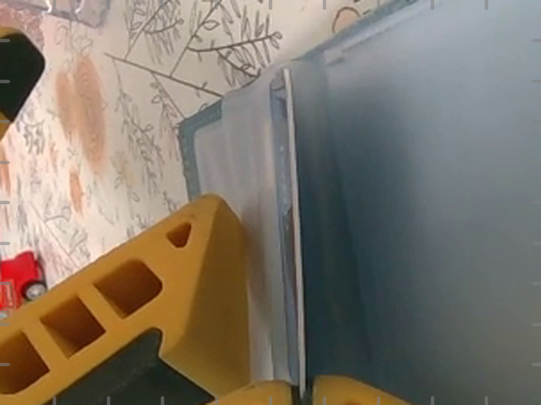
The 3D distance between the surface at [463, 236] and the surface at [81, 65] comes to 22 cm.
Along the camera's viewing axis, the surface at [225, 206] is 15 cm out.
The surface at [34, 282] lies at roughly 44 cm from the camera.
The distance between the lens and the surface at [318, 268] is 12 cm.
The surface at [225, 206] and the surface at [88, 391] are 5 cm apart.
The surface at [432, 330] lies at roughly 10 cm from the camera.
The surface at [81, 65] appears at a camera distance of 28 cm.
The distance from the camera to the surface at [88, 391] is 11 cm.
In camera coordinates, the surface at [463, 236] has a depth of 9 cm.
